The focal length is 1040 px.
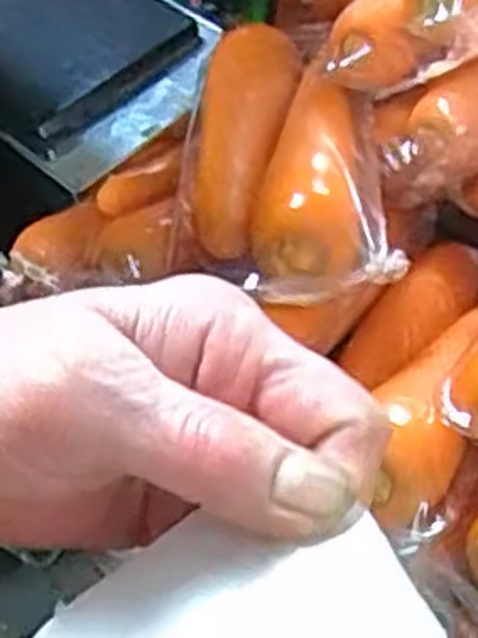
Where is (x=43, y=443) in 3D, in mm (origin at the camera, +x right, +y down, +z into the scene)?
(-38, 24, 207)

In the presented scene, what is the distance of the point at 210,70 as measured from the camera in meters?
0.560

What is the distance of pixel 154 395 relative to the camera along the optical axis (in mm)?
205

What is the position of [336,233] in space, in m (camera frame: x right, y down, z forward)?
(0.042, -0.036, 0.441)

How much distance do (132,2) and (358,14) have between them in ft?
0.653

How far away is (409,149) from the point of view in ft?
1.614

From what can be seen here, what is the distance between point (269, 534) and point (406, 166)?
318 millimetres

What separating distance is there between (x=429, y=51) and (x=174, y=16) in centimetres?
21.2

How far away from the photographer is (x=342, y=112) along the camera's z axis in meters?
0.508

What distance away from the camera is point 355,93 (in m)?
0.524

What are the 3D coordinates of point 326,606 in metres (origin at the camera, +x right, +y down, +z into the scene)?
(0.017, 0.055, 0.195)

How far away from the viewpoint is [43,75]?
623 mm

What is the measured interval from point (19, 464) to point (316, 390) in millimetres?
62

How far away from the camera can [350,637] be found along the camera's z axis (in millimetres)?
189

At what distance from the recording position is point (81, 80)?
0.617 m

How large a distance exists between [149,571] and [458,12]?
1.096ft

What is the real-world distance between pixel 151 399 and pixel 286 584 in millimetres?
45

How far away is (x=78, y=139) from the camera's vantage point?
605 mm
